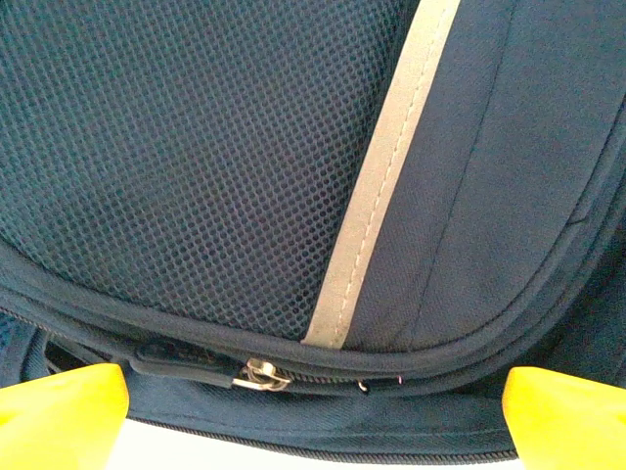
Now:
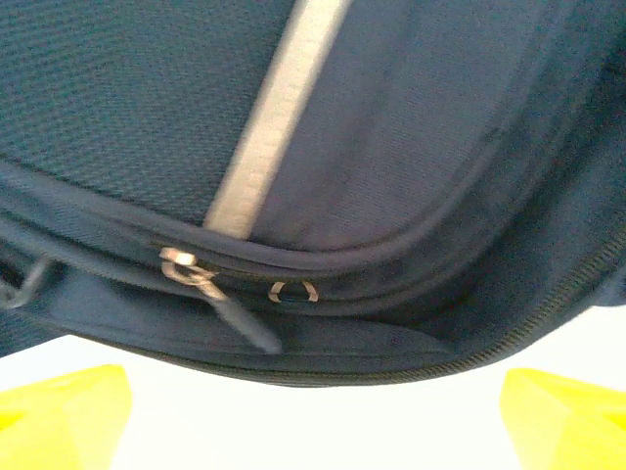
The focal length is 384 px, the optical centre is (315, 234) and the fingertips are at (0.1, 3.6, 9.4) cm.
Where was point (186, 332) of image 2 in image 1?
[266, 418]
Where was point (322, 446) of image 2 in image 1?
out of view
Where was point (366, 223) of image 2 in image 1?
[455, 319]
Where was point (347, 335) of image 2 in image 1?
[437, 413]
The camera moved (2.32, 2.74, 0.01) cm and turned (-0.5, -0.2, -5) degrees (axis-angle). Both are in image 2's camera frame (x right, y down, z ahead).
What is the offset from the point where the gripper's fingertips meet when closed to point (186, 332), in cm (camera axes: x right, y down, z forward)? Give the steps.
Match in image 1: (266, 418)
Lens distortion: small
Corrected for the turn = (266, 418) rotated by (0.5, 0.2, 5) degrees = (252, 409)
Parallax in y = 409 − 332 = 77 px
Pixels from centre = 409 − 234 = 175 px
Depth = (focal length × move down − pixels from centre × move ahead) / parallax = (384 × 2.74 − 175 × 0.01) / 77 = (1052.16 − 1.75) / 77 = 1050.41 / 77 = 13.6 cm
Right of the camera = (x − centre x) × depth / focal length = (186 − 315) × 13.6 / 384 = -4.6 cm
Down from the camera = (y − centre y) × depth / focal length = (332 − 234) × 13.6 / 384 = 3.5 cm
Offset = (right, down, depth) − fingertips = (-4.6, 3.5, 13.6) − (0.1, 3.6, 9.4) = (-4.7, -0.1, 4.2) cm
Is that point where the fingertips would close? no
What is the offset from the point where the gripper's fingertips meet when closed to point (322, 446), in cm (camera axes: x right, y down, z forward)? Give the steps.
Match in image 1: out of view, so can't triangulate
Depth ≈ 16.3 cm
Right of the camera = (x − centre x) × depth / focal length = (322 − 315) × 16.3 / 384 = 0.3 cm
Down from the camera = (y − centre y) × depth / focal length = (446 − 234) × 16.3 / 384 = 9.0 cm
Offset = (right, down, depth) − fingertips = (0.3, 9.0, 16.3) − (0.1, 3.6, 9.4) = (0.2, 5.4, 6.9) cm
Is that point where the fingertips would close? no
